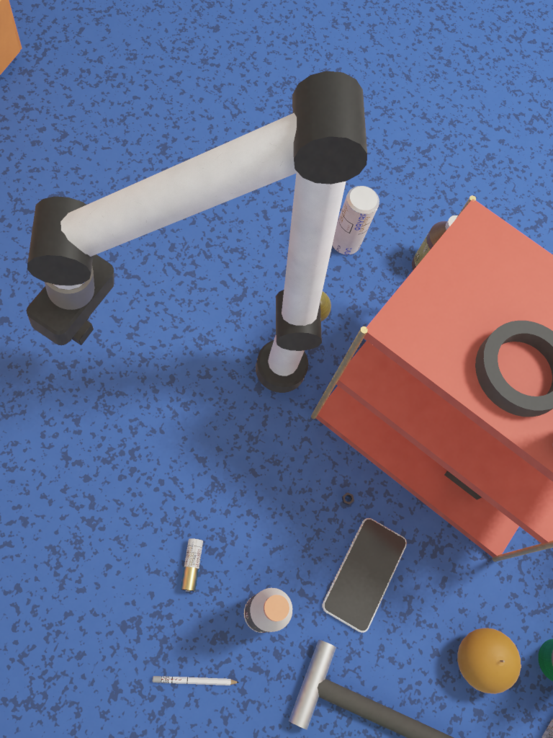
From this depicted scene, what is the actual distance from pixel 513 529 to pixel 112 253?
0.779 metres

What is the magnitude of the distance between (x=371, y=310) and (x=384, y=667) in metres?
0.560

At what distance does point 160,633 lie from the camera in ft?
3.130

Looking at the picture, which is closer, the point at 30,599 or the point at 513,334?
the point at 513,334

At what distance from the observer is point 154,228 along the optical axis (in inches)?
26.05

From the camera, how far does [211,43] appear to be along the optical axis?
1.351 meters

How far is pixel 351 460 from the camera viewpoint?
107.9 cm

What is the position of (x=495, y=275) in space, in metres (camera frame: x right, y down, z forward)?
(0.267, -0.113, 0.841)

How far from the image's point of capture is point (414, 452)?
107.8cm

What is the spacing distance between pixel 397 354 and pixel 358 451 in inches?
13.15

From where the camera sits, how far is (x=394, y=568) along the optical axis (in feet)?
3.340

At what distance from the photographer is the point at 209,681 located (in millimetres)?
933

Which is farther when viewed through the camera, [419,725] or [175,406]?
[175,406]

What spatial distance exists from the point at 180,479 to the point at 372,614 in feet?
1.117

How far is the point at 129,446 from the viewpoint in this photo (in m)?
1.043

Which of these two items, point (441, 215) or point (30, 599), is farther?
point (441, 215)

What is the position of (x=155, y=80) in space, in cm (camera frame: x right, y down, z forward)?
(-22.7, -54.3, 130.1)
